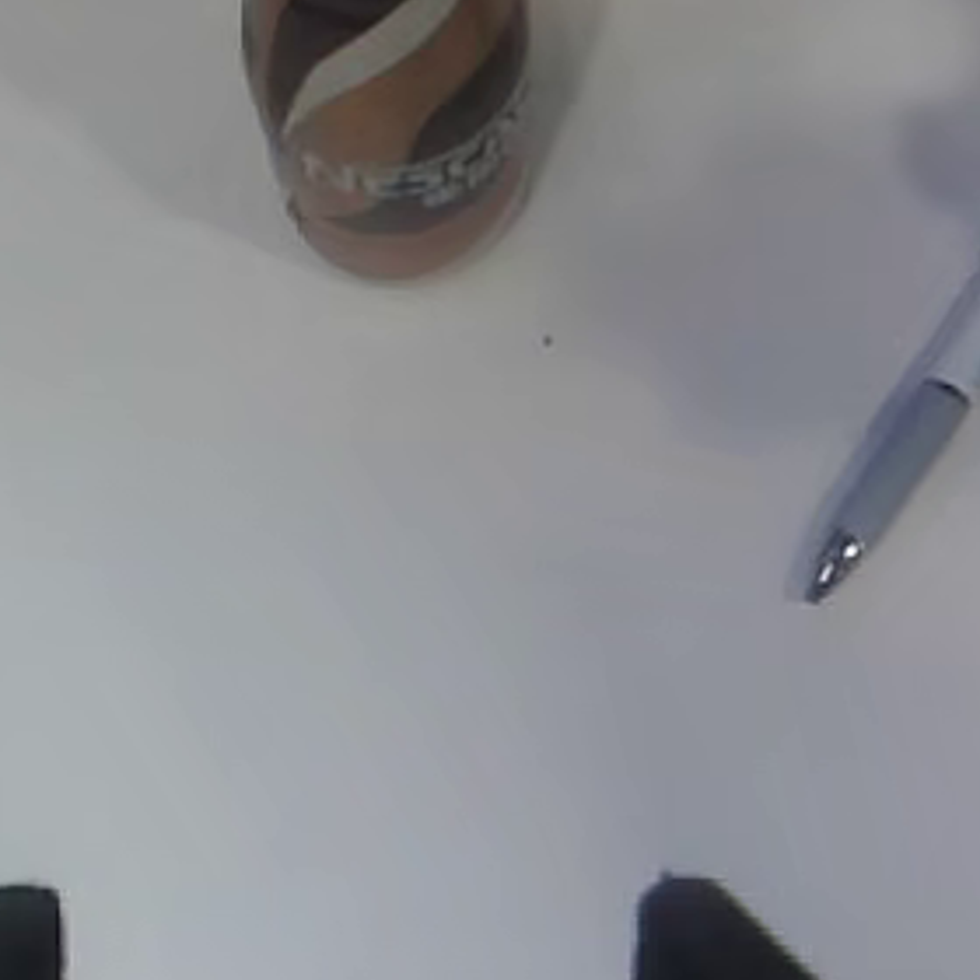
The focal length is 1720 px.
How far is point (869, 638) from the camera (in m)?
0.38
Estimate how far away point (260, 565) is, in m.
0.39
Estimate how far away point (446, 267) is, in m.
0.40
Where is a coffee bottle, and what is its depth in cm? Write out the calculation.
Location: (390, 68)
Edges: (243, 24), (530, 24)
Span in the image = 530 - 243 = 287 px
Physical span: about 5.5 cm
Depth = focal length * physical span / span in the image = 1720 * 5.5 / 287 = 33.0 cm
